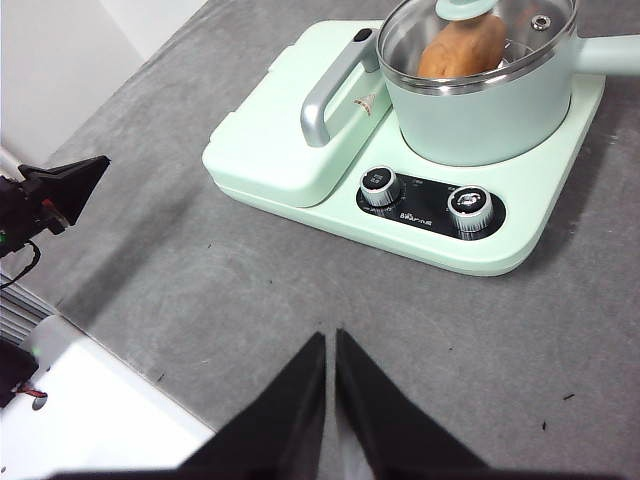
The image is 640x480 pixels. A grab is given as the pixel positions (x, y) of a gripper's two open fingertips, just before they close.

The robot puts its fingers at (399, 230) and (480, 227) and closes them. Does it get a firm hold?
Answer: No

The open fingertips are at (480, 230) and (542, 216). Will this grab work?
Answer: No

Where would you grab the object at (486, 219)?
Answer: [[436, 218], [506, 206]]

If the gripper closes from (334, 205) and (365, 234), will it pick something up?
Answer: No

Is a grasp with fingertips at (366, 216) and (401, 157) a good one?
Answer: No

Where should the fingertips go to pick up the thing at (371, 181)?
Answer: [[354, 181], [411, 198]]

